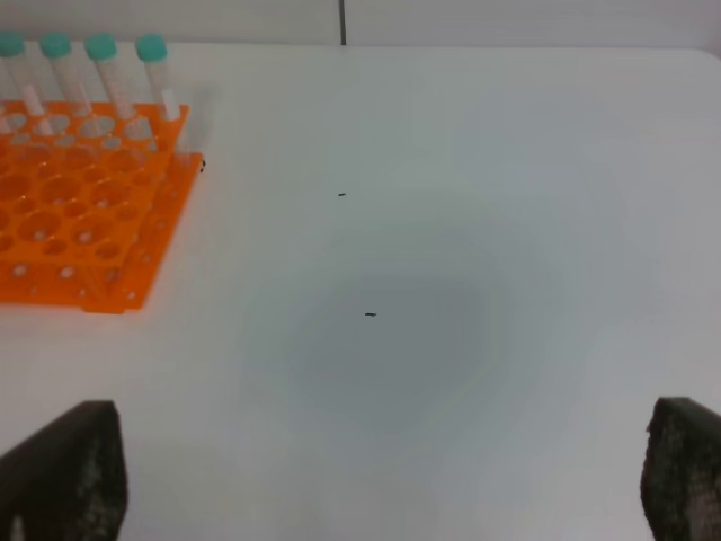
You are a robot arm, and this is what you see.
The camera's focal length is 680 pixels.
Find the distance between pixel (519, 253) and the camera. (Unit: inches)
19.4in
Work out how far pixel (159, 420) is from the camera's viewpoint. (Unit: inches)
16.6in
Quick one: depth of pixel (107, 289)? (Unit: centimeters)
47.2cm
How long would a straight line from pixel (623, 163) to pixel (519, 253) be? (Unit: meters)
0.131m
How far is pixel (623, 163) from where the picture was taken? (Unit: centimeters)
54.7cm
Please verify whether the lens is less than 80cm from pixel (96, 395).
yes
